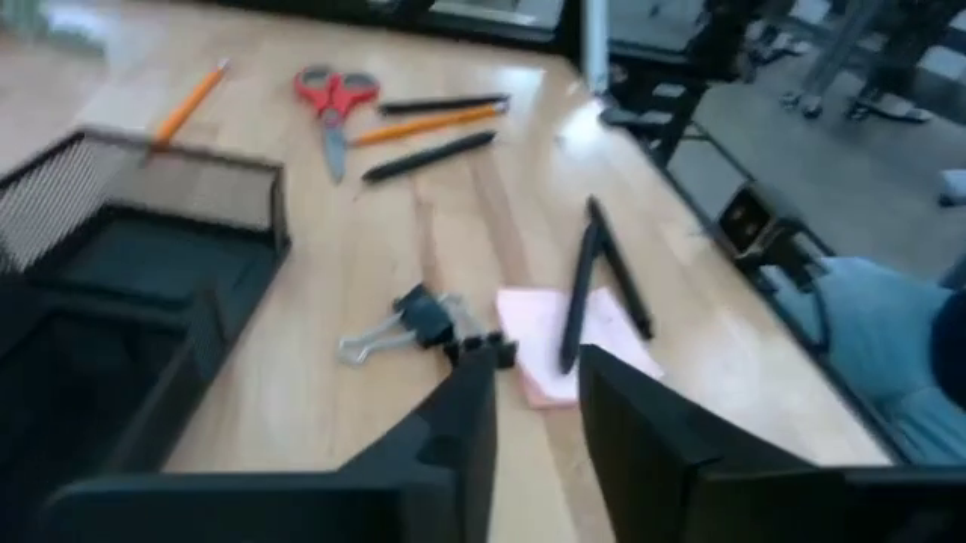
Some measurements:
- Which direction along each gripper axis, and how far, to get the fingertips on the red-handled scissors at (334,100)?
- Left: 14.0 cm, then up: 5.5 cm, then forward: 34.0 cm.
